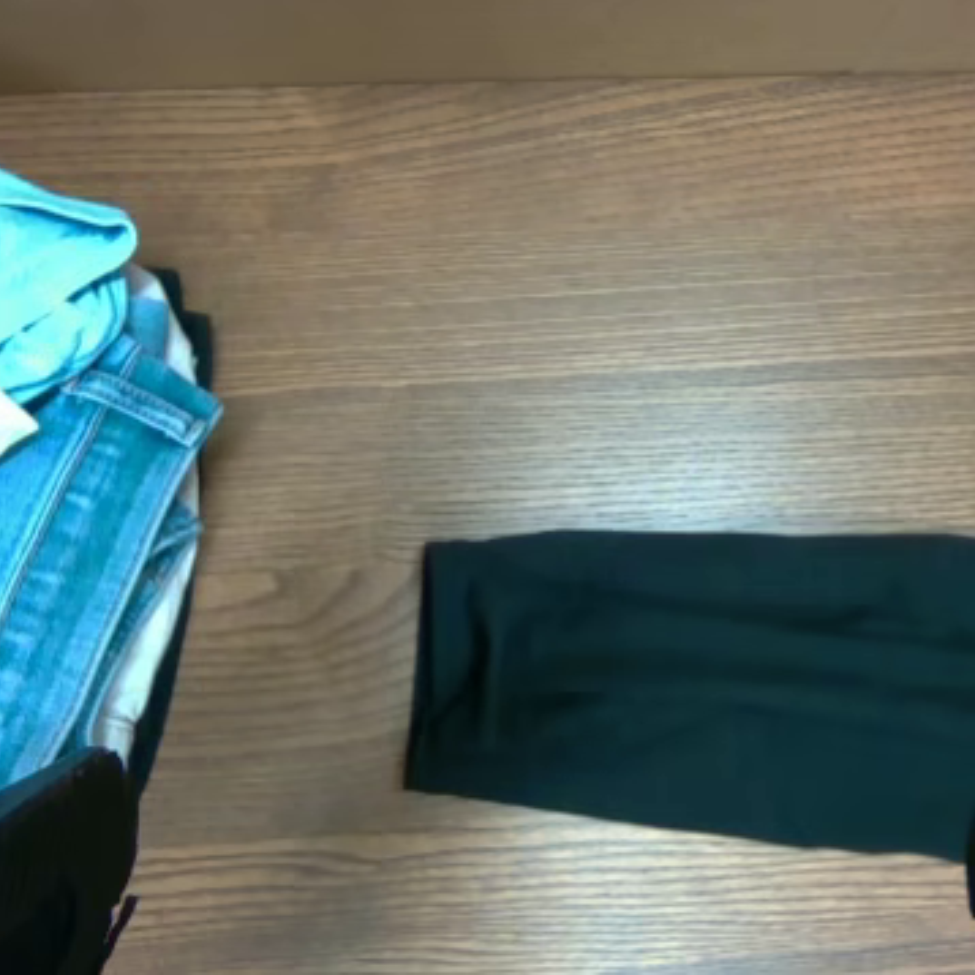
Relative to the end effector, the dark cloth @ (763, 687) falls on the right.
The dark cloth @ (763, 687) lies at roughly 42.9 centimeters from the camera.
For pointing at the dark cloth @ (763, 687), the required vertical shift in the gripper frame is down.
